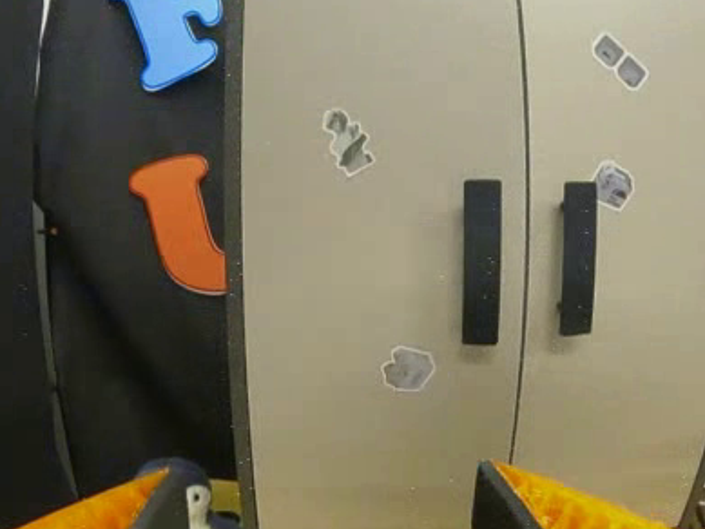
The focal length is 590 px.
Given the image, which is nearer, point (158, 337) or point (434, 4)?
point (434, 4)

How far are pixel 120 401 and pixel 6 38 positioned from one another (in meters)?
0.862

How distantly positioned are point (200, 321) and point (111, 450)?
0.425m

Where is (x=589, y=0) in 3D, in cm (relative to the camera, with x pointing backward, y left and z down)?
(-44.6, -22.0, -26.8)

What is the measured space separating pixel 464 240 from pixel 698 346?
278mm

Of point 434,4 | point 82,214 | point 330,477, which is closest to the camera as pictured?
point 434,4

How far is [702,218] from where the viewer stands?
477 mm

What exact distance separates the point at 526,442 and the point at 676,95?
15.59 inches

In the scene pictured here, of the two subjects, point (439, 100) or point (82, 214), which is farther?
point (82, 214)

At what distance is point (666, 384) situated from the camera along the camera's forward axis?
1.644ft

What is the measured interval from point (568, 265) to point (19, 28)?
1.046 meters

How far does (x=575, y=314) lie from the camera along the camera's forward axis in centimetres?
47.8

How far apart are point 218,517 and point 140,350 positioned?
1.622 feet

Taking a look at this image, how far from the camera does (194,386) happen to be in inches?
44.12

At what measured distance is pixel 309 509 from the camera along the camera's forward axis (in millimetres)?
526

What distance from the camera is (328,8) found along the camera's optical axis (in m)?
0.455

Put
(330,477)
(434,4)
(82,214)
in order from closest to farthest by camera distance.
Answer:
(434,4), (330,477), (82,214)

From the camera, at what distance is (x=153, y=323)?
110.1 centimetres

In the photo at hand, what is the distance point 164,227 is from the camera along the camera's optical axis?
1.071 m

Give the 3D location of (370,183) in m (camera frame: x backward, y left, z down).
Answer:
(-0.474, -0.015, -0.075)

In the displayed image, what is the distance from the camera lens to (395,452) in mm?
509

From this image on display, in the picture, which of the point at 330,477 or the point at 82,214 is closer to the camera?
the point at 330,477

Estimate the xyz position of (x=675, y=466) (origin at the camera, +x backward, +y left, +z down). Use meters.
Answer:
(-0.515, -0.342, 0.250)
